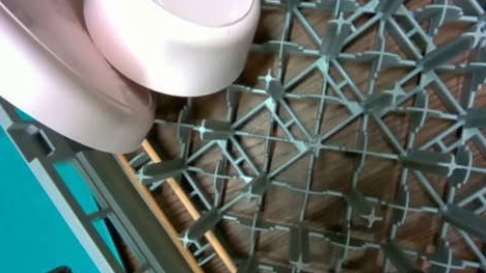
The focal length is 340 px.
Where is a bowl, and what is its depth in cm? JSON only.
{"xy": [171, 29], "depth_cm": 18.8}
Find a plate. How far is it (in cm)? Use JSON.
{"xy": [32, 72], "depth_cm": 13.4}
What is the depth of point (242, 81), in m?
0.292
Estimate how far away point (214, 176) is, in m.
0.277
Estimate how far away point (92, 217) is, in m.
0.240
